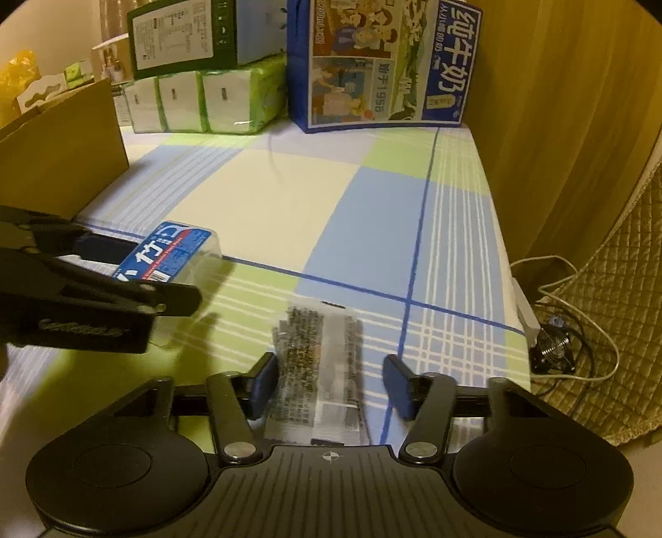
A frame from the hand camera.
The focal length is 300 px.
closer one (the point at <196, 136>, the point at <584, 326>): The point at <196, 136>
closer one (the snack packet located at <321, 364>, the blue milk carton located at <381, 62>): The snack packet
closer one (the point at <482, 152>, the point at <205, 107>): The point at <205, 107>
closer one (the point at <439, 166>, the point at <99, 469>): The point at <99, 469>
